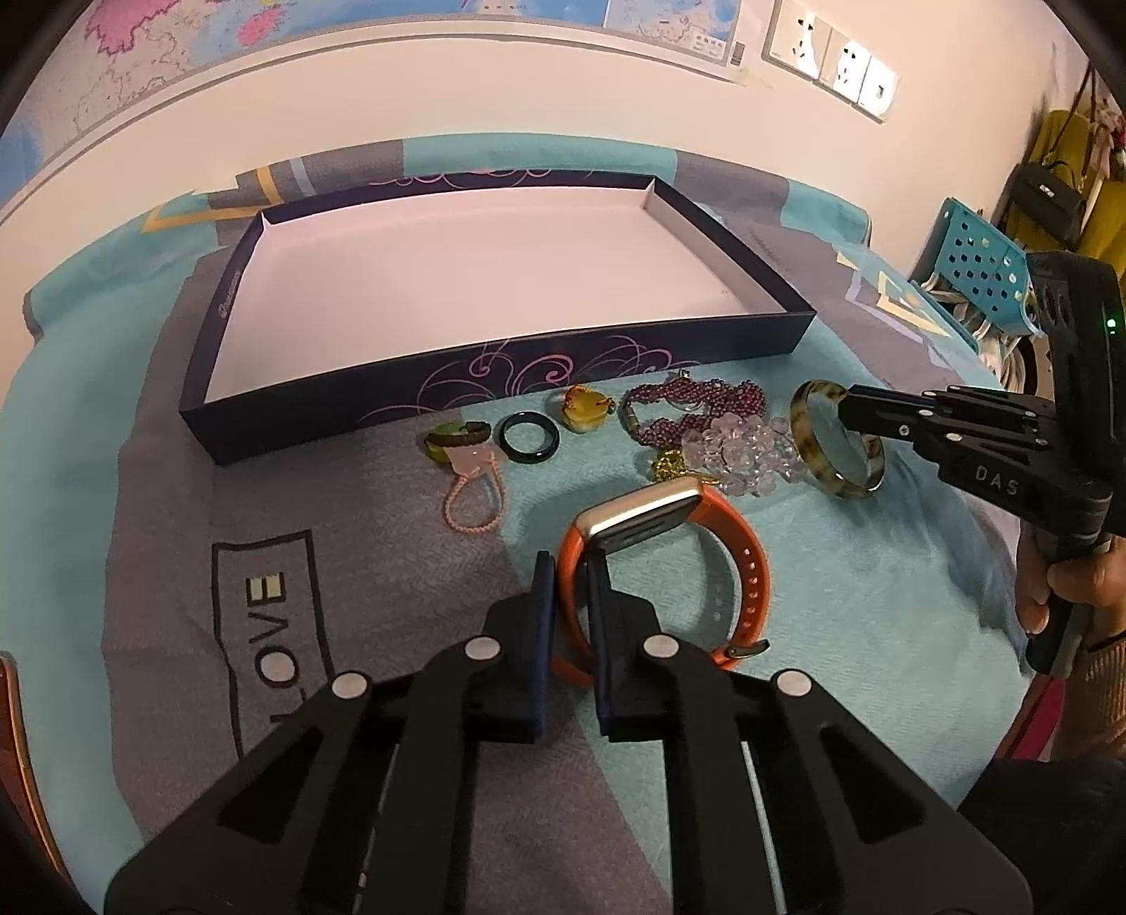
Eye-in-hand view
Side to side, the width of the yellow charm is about 0.8 inches.
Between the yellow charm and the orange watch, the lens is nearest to the orange watch.
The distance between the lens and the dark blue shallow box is 5.9 inches.
